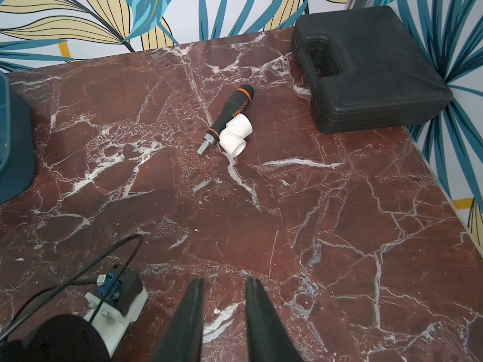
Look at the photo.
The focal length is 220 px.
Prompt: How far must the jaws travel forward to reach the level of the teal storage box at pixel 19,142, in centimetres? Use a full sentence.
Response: The remaining forward travel before the fingers are even with the teal storage box at pixel 19,142 is 27.4 cm.

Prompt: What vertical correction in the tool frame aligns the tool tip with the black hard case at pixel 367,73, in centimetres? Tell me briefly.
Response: The gripper should go 5.6 cm up.

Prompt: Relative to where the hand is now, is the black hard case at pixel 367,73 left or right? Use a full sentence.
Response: To grasp the black hard case at pixel 367,73, the jaws have to slide right.

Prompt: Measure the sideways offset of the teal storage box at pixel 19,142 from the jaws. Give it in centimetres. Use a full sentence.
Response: The left-right offset of the teal storage box at pixel 19,142 with respect to the end effector is 34.1 cm left.

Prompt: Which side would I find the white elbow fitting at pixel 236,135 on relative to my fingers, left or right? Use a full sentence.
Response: In the photo, the white elbow fitting at pixel 236,135 is found to the right of the gripper.

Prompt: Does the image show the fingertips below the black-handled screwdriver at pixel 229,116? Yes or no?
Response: Yes.

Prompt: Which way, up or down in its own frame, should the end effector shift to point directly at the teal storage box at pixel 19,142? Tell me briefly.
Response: It's down in the gripper's frame.

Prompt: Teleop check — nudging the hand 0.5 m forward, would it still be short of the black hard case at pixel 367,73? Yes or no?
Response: no

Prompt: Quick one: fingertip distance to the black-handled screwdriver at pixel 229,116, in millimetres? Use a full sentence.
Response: The black-handled screwdriver at pixel 229,116 sits 316 mm from the gripper's fingertips.

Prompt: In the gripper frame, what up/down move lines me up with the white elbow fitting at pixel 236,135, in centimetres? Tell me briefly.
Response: The gripper should go 3.0 cm down.

